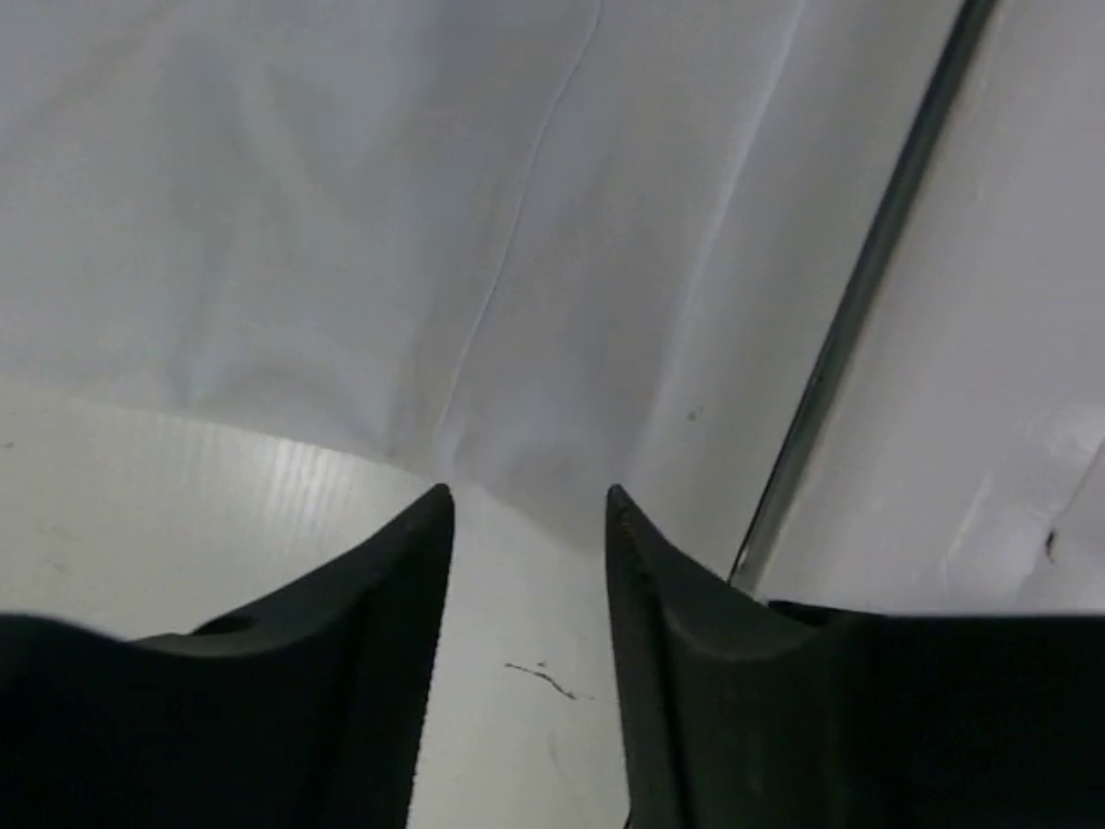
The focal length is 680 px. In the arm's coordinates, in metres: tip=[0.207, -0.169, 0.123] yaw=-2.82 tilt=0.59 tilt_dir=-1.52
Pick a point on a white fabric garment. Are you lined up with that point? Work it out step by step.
White fabric garment: pixel (477, 240)
Spot straight below the gripper: (486, 371)
Offset right in the image ≈ -0.002 m
Offset up in the image ≈ 0.048 m
Image right, in the arm's axes = (cos(yaw), sin(yaw)) = (cos(-2.82), sin(-2.82)) = (-0.949, -0.316)
Image up, in the arm's axes = (-sin(yaw), cos(yaw)) = (0.316, -0.949)
Move = offset right × image right + offset up × image up = -0.002 × (-0.949, -0.316) + 0.048 × (0.316, -0.949) = (0.017, -0.045) m
Target = tip + move = (0.207, -0.169) + (0.017, -0.045) = (0.224, -0.214) m
Length of the move = √(0.017² + (-0.045)²) = 0.048 m
Lined up (within 0.02 m)? 0.048 ≥ 0.02, so no
